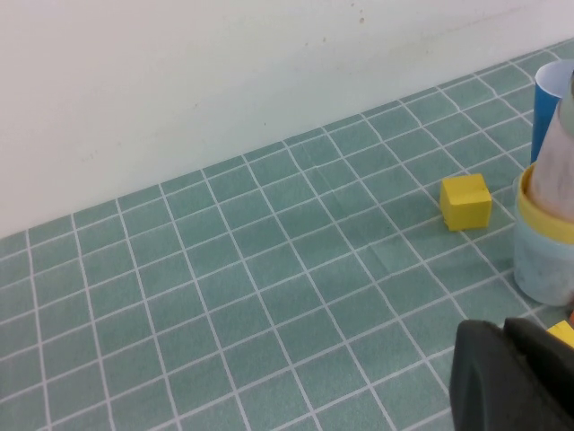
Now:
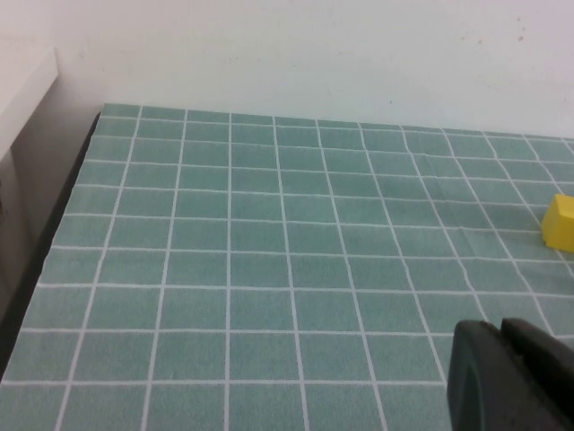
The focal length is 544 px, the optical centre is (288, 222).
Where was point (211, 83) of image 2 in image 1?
[83, 182]
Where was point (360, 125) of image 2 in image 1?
[245, 157]
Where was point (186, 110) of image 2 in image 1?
[72, 215]
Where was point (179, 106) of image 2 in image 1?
[63, 213]
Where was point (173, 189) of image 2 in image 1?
[90, 323]
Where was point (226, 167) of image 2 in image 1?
[132, 270]
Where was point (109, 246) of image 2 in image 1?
[53, 421]
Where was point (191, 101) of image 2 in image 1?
[73, 206]
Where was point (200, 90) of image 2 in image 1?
[76, 193]
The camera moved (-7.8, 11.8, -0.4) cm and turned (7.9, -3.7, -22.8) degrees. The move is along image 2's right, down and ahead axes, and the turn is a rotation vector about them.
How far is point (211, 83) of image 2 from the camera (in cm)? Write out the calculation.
Match in image 1: (83, 182)
Lens distortion: small
With the camera's turn undone = (83, 182) rotated by (-7.9, 3.7, 22.8) degrees = (139, 188)
Parallax in y = 188 − 83 = 105 px
Pixels from centre = 188 − 222 = -34 px
Depth = (focal length × move down − pixels from centre × move ahead) ÷ parallax = (544 × 11.8 − (-34) × (-0.4)) ÷ 105 = (6419.2 − 13.6) ÷ 105 = 6405.6 ÷ 105 = 61.0 cm
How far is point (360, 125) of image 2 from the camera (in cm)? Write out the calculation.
Match in image 1: (245, 157)
Lens distortion: small
With the camera's turn undone = (245, 157) rotated by (-7.9, 3.7, 22.8) degrees = (293, 226)
Parallax in y = 226 − 125 = 101 px
Pixels from centre = 226 − 222 = 4 px
Depth = (focal length × move down − pixels from centre × move ahead) ÷ parallax = (544 × 11.8 − 4 × (-0.4)) ÷ 101 = (6419.2 − (-1.6)) ÷ 101 = 6420.8 ÷ 101 = 63.6 cm
